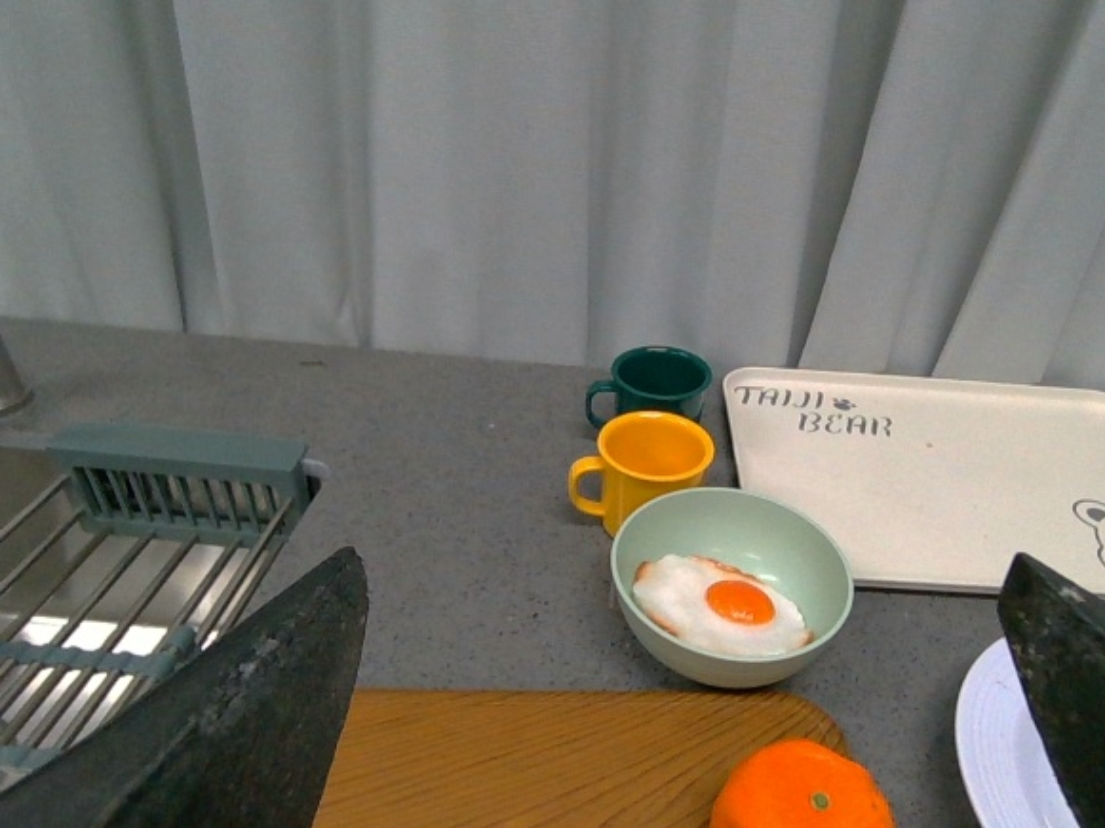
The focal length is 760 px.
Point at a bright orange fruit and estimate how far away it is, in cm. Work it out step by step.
Pixel: (803, 811)
Edge pixels: (712, 809), (889, 809)
Size in the image = 889 - 712 = 177 px
True size ≈ 7.0 cm
Distance from the camera = focal length · true size / size in the image = 760 · 7.0 / 177 = 30.1 cm
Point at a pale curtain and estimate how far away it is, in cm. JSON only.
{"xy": [573, 141], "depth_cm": 60.5}
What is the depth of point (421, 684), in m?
0.413
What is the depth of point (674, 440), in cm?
52.2
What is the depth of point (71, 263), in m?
0.712
